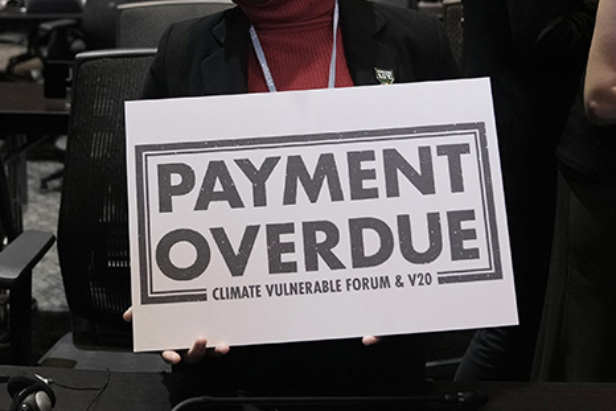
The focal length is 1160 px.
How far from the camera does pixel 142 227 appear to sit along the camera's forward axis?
4.33ft

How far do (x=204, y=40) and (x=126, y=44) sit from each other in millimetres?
1472

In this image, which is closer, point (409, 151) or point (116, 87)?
point (409, 151)

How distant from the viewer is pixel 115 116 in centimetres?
221

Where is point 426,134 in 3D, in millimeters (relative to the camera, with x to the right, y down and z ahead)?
(137, -83, 1348)

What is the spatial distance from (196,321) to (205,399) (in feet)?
0.34

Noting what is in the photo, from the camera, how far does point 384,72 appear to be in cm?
156

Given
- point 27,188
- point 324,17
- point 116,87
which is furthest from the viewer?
point 27,188

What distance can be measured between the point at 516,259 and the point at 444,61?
1174 mm

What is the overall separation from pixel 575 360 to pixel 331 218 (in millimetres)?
1094

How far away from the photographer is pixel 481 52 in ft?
8.68

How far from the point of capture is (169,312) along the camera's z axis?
1.31 metres

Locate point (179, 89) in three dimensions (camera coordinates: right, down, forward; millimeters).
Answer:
(-180, -162, 1602)

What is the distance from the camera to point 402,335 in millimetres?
1435

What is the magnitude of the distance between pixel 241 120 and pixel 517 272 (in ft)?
5.13

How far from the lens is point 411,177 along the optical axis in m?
1.34

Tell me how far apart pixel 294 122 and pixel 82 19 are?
14.0 feet

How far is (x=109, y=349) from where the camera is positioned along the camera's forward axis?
230 cm

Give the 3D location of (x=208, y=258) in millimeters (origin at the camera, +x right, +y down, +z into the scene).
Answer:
(-114, 60, 1317)

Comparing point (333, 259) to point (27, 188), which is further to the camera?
point (27, 188)

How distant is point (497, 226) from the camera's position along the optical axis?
4.40 ft

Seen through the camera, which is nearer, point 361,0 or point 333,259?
point 333,259

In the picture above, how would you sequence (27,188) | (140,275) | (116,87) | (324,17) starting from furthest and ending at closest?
(27,188), (116,87), (324,17), (140,275)
